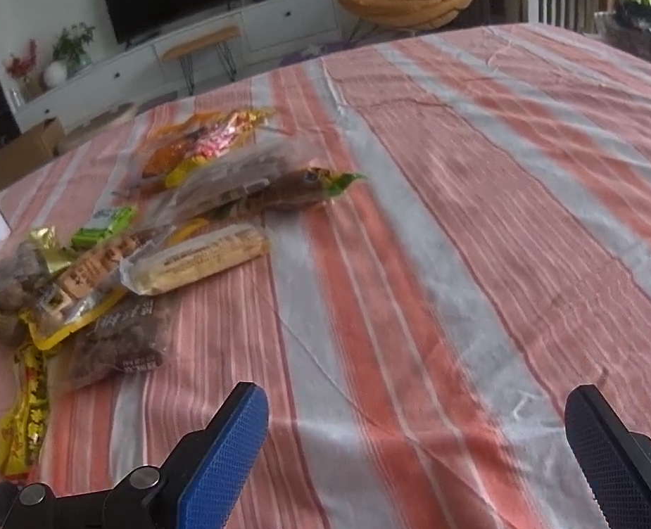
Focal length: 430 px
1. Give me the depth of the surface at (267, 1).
It's about 2.388 meters away.
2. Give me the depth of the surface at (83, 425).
It's about 0.214 meters away.
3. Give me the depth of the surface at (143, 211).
It's about 0.374 meters away.
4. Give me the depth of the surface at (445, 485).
It's about 0.148 meters away.
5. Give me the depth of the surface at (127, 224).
It's about 0.363 meters away.
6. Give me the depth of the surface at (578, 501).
It's about 0.125 meters away.
